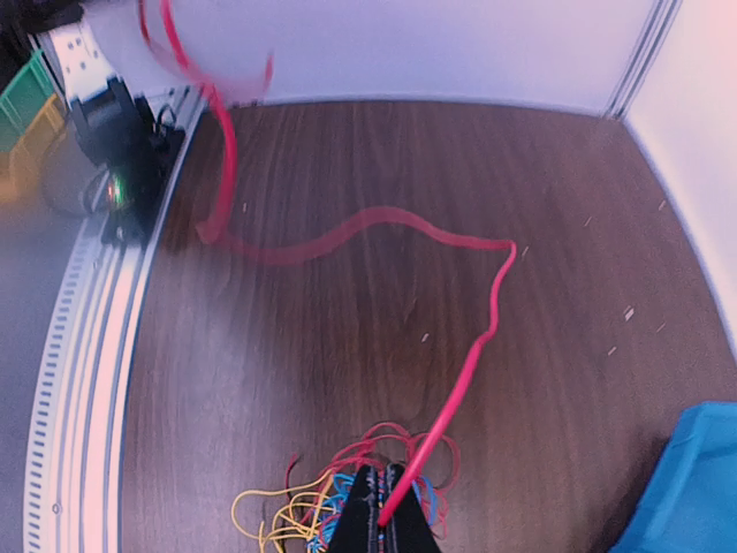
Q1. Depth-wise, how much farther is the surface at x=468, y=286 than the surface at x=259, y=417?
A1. 7.0 cm.

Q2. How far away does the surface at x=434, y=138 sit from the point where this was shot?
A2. 49.2 cm.

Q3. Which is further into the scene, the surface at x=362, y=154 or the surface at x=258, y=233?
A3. The surface at x=362, y=154.

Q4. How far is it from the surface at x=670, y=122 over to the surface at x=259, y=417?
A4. 70.8 cm.

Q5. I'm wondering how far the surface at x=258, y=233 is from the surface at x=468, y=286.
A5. 22.7 cm.

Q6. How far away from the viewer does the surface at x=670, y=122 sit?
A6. 47.5 cm.

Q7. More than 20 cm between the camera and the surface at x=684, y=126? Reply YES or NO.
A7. YES.

